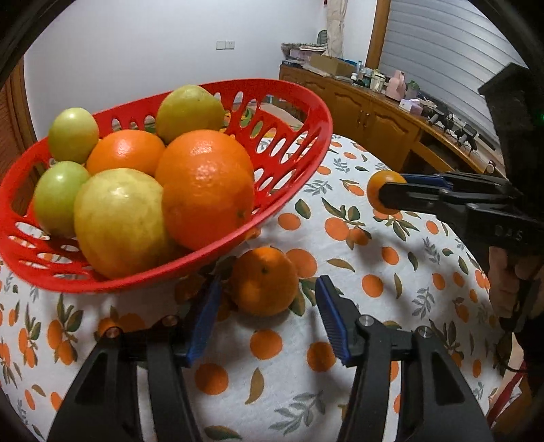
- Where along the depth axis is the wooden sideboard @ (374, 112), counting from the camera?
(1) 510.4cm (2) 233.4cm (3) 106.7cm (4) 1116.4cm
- 3
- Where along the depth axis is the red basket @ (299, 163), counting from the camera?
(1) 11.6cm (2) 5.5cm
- 1
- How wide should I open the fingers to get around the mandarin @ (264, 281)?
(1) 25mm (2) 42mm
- 2
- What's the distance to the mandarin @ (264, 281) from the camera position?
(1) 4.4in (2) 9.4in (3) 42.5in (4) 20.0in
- 1
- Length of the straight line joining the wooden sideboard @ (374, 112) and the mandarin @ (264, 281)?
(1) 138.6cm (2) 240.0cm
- 1
